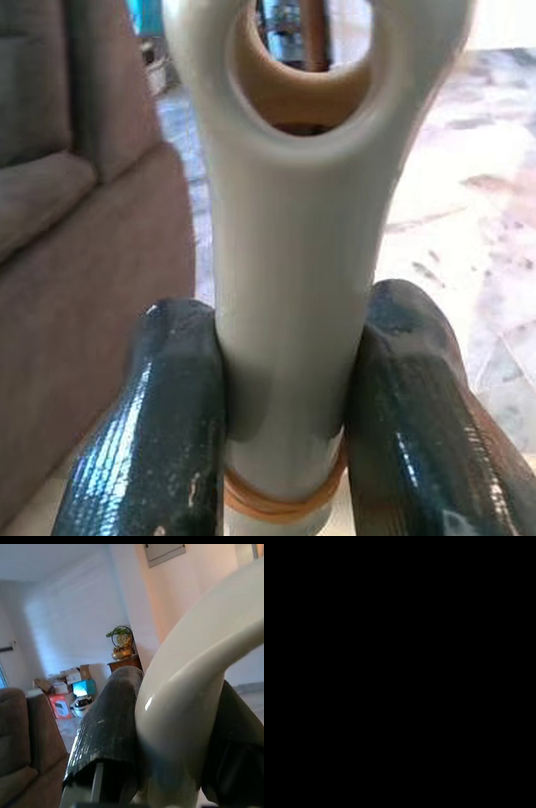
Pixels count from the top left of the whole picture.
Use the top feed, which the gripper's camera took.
Query: What's the range from the camera to the short brush located at (286, 309) (m)? Round it.
Result: 0.07m.
Query: the depth at pixel (31, 12) (m)? Round it.
Result: 0.84m.
Query: How far from the camera would you say pixel (304, 119) is (m)? Round it.
Result: 0.07m.
Query: From the camera, how far is pixel (6, 259) (m)? Round it.
Result: 0.81m.
Query: What's the distance from my viewpoint to pixel (485, 314) (m)? Round it.
Result: 1.24m.
Query: From the camera, how far is pixel (522, 475) (m)? Round it.
Result: 0.06m.
Query: What is the distance between the camera and pixel (205, 410) (m)? Round it.
Result: 0.07m.
